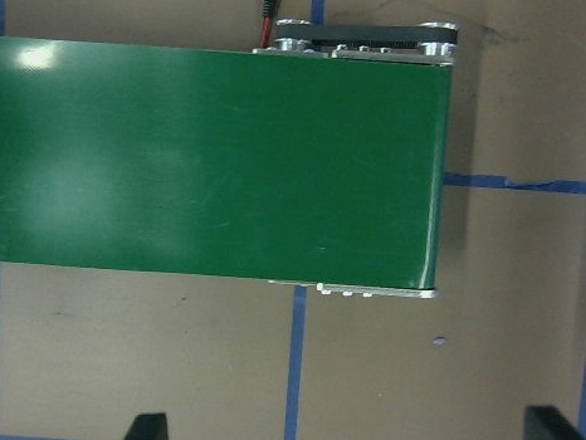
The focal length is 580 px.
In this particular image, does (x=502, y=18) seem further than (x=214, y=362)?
No

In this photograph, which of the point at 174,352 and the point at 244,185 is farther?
the point at 174,352

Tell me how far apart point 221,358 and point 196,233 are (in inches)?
5.27

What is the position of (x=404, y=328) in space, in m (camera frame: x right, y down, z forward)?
(0.089, 0.087, 0.467)

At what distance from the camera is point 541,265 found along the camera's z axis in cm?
45.8

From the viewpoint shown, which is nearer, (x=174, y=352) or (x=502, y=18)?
(x=502, y=18)

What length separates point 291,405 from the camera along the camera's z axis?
47.7 centimetres

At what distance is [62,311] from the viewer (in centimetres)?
47.0

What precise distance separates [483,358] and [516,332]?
34 millimetres

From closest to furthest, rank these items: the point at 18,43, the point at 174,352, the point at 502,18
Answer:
1. the point at 18,43
2. the point at 502,18
3. the point at 174,352

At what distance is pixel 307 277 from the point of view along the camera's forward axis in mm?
390

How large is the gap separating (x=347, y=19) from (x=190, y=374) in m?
0.305

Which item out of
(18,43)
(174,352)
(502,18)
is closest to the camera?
(18,43)

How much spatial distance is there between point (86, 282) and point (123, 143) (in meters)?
0.141

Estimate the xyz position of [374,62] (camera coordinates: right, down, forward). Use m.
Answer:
(0.053, -0.102, 0.374)

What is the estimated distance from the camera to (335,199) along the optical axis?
38.5 cm

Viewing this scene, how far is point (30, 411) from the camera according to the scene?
1.581 feet

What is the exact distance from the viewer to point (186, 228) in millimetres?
387

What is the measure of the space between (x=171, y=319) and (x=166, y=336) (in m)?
0.014

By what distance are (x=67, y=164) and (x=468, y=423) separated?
0.367 meters

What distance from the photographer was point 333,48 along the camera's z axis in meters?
0.396

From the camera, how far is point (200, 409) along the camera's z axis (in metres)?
0.479

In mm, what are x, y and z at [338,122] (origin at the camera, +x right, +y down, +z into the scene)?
(30, -64, 378)
